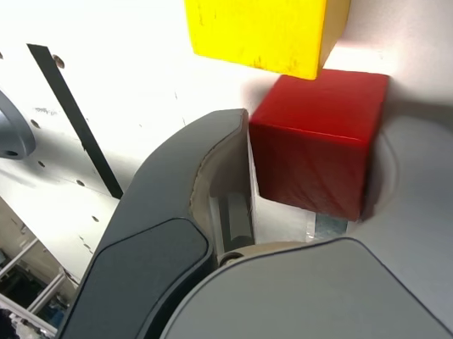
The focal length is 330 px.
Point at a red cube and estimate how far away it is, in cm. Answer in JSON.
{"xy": [321, 142], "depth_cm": 10.0}
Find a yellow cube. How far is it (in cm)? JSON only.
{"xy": [264, 2], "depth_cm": 8.2}
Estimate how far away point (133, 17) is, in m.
0.158
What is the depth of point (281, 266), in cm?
6.0
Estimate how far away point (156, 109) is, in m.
0.196
